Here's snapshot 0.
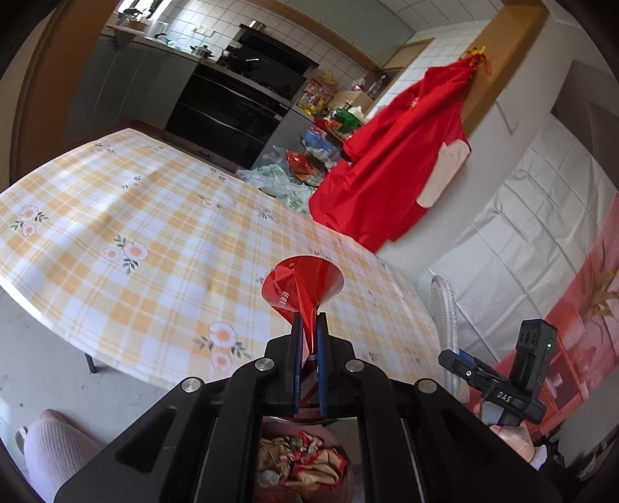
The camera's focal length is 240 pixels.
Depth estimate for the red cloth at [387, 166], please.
about 0.682 m
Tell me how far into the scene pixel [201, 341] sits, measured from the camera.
about 0.252 m
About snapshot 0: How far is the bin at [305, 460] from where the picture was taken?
about 0.296 m
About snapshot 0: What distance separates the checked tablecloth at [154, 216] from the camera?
about 0.343 m
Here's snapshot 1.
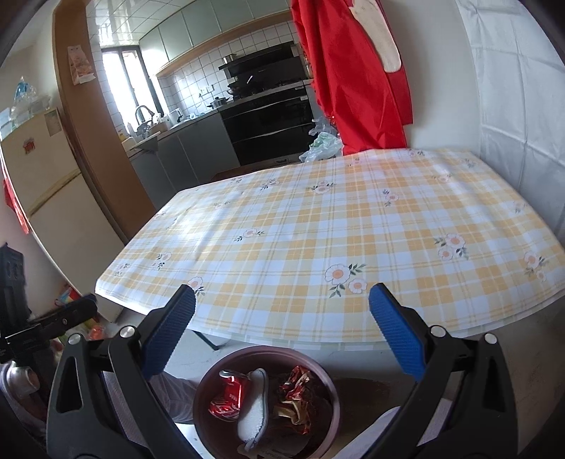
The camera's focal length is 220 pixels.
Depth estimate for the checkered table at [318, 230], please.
about 0.417 m
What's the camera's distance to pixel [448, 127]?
about 0.509 m
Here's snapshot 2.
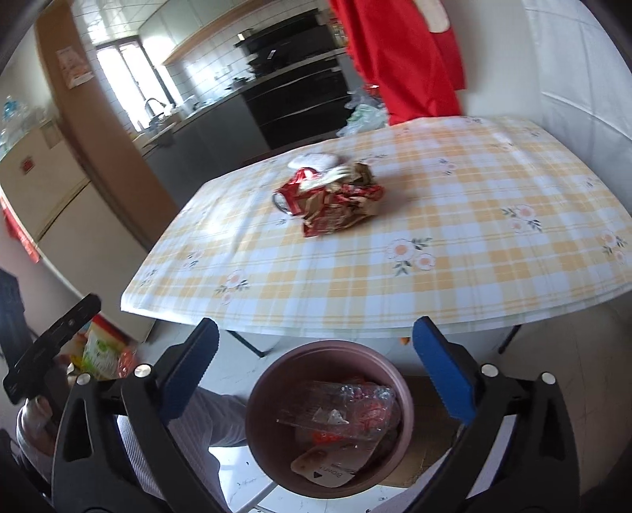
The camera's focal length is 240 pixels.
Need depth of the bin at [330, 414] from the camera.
about 0.335 m
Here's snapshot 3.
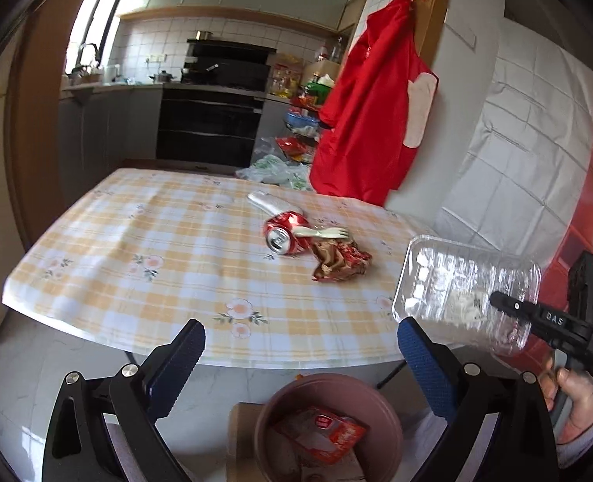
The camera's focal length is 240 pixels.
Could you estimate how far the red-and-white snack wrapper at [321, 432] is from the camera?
about 0.335 m
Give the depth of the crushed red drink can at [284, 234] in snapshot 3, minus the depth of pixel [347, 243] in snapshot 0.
-0.365 m
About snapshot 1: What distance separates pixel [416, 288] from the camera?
about 0.250 m
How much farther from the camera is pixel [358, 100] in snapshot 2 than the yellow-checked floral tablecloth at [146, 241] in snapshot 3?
0.968 m
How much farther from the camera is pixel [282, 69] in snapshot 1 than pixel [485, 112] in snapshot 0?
1.386 m
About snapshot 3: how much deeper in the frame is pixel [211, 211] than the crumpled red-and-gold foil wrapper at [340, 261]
about 0.125 m
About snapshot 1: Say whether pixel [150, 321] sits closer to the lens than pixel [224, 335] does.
yes
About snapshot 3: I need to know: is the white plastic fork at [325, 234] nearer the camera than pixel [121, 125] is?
yes
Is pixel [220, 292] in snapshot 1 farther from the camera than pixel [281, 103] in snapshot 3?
no
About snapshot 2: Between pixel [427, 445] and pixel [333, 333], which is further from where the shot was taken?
pixel [427, 445]
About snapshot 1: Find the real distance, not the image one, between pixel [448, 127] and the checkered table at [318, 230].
about 0.593 m
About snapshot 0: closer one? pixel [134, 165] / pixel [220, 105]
pixel [134, 165]
